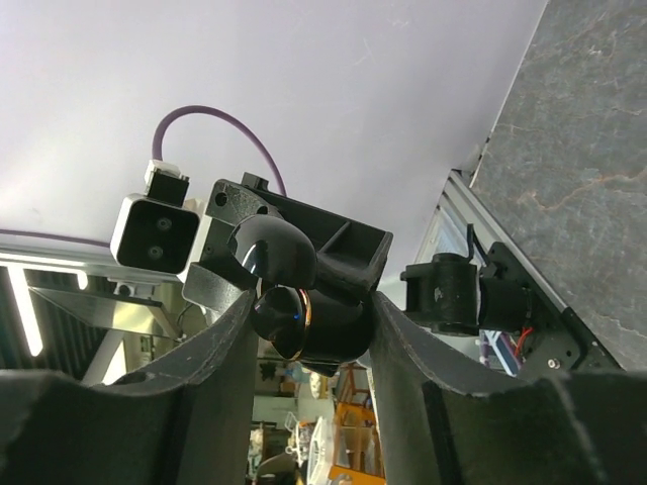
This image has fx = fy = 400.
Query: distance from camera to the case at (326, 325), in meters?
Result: It's 0.122 m away.
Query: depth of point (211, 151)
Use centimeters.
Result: The depth is 66.7 cm.
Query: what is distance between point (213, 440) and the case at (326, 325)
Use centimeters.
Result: That's roughly 5.0 cm.
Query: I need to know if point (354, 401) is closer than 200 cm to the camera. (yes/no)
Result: No
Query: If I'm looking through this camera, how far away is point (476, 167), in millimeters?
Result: It's roughly 681 mm from the lens.
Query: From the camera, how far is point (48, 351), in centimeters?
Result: 323.4 cm, roughly.
